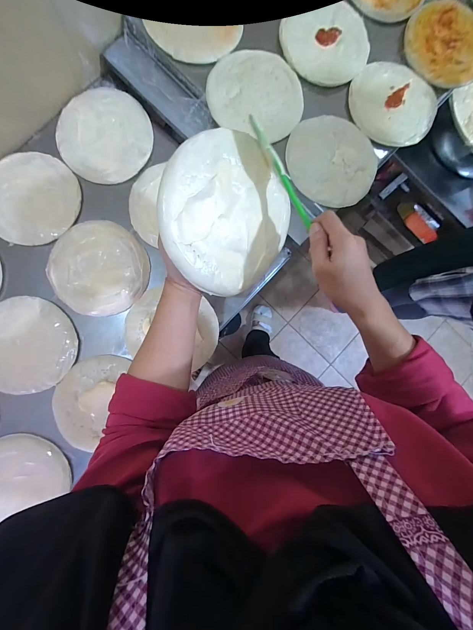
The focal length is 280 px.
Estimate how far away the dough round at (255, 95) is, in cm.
57.8
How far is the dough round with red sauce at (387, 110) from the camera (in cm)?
62.2
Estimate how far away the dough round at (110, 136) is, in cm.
61.9
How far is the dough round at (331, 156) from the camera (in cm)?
59.1
